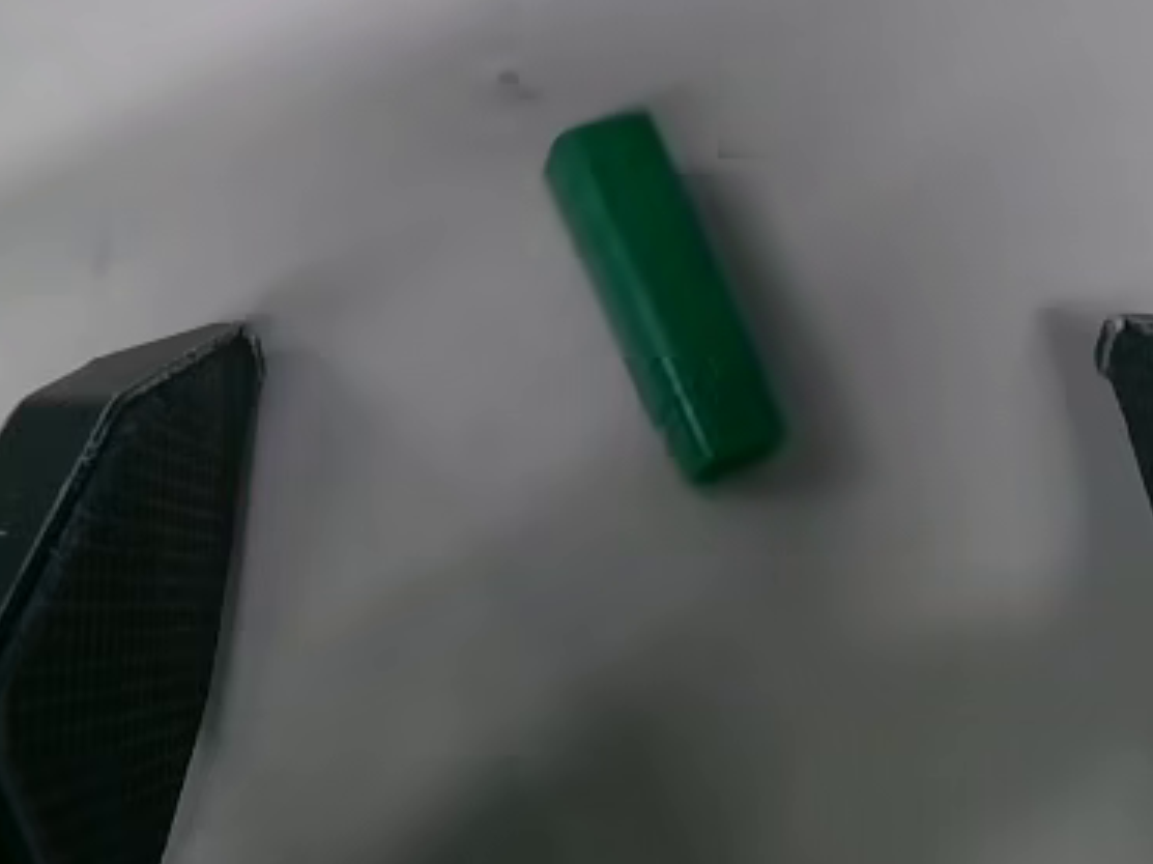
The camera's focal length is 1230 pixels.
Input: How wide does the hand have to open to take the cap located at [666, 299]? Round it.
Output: About 0.01 metres, judging by the image.
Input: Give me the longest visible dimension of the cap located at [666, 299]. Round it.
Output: Around 0.03 metres long.
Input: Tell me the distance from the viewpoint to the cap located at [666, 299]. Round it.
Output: The depth is 0.10 metres.
